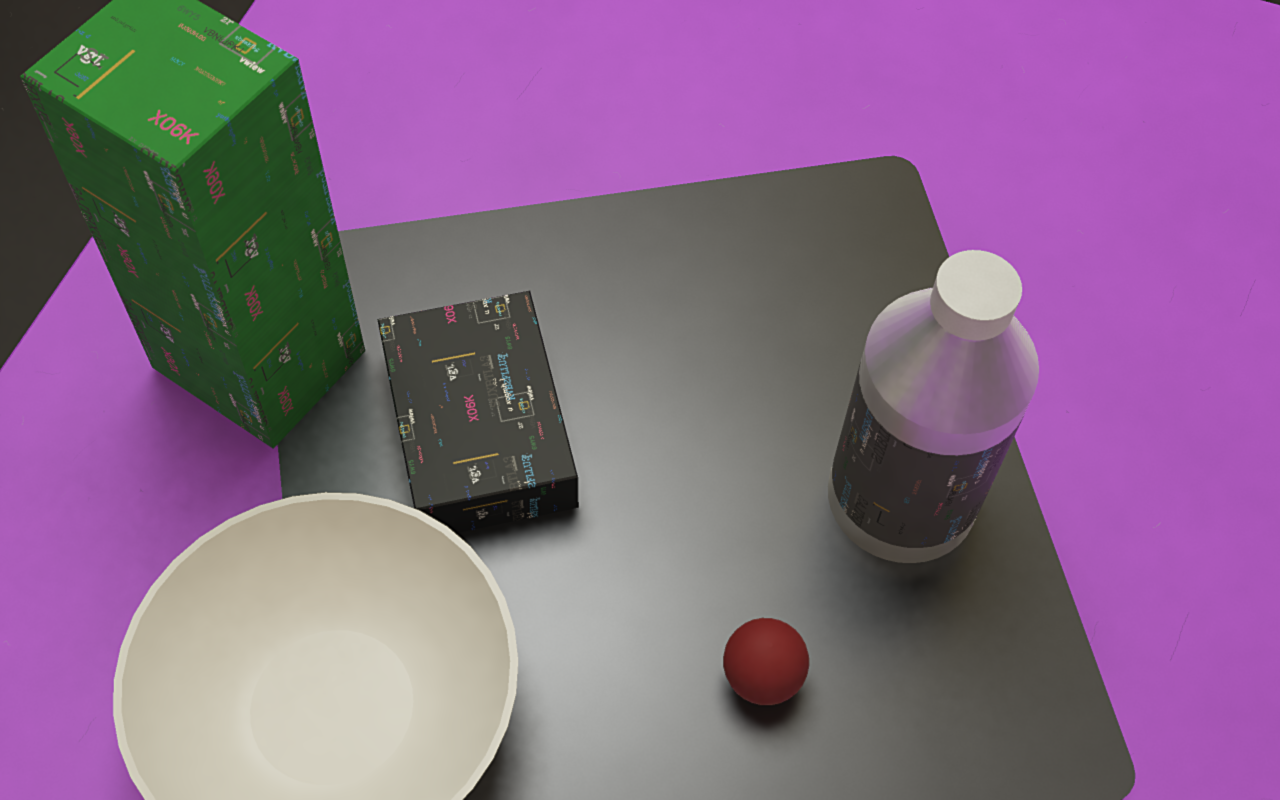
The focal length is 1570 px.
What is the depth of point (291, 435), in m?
0.698
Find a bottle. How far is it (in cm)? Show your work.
Position in the image: (933, 411)
Edges: (858, 370), (1012, 440)
Apparent size = √((1012 − 858)² + (440 − 370)²) = 169 px
Physical size ≈ 6.4 cm
Depth = focal length × physical size / apparent size = 1570 × 6.4 / 169 = 59.5 cm
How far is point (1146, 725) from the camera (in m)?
0.639
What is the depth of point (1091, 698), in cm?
64.4
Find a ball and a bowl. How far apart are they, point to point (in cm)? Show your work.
Ball: pixel (766, 661), depth ≈ 61.3 cm
Bowl: pixel (317, 660), depth ≈ 63.9 cm
Gap in the image plane ≈ 18.1 cm
Depth gap = 63.9 − 61.3 = 2.6 cm
Distance = √(gap in the image plane² + depth gap²) = √(18.1² + 2.6²) = 18.3 cm
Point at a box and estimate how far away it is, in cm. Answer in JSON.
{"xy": [205, 204], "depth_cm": 55.4}
